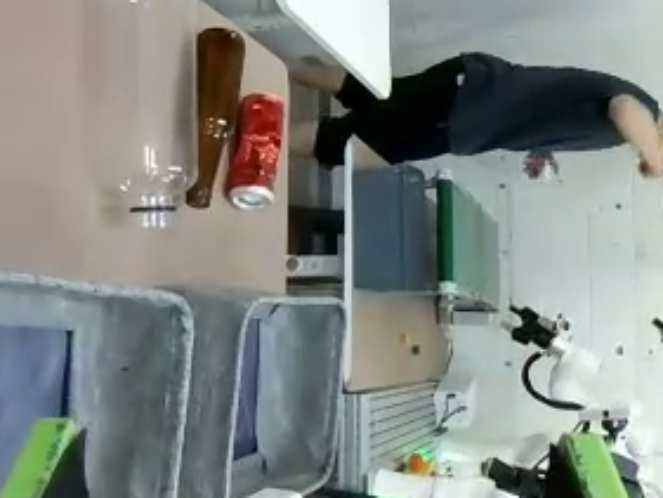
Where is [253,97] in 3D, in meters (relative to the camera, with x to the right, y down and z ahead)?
(-0.091, -0.178, 0.995)

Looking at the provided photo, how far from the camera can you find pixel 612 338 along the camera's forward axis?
10.545 feet

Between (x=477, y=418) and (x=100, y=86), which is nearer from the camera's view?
(x=100, y=86)

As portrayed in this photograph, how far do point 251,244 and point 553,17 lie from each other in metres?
2.405

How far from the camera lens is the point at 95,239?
71.6cm

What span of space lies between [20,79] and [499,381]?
8.788 feet

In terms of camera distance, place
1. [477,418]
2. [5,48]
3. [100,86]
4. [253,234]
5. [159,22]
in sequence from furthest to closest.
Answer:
[477,418] > [253,234] > [159,22] > [100,86] > [5,48]

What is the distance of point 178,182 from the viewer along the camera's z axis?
84.3 cm

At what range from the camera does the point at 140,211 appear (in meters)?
0.778

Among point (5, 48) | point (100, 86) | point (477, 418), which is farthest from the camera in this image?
point (477, 418)

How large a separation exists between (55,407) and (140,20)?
376 millimetres

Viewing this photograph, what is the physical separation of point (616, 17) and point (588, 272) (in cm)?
98.8

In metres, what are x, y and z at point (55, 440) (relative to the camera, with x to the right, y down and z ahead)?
(-0.044, 0.031, 0.131)

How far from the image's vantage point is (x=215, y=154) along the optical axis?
0.871m

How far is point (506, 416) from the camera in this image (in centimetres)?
306.0

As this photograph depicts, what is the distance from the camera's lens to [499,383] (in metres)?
3.085

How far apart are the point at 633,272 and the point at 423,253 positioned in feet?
4.347

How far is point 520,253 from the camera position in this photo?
11.130 feet

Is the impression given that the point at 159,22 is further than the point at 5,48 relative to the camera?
Yes

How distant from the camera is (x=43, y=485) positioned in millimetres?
119

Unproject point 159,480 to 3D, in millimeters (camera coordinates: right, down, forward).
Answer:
(-136, 187, 662)

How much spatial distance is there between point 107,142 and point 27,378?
9.15 inches

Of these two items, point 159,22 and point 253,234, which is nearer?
point 159,22
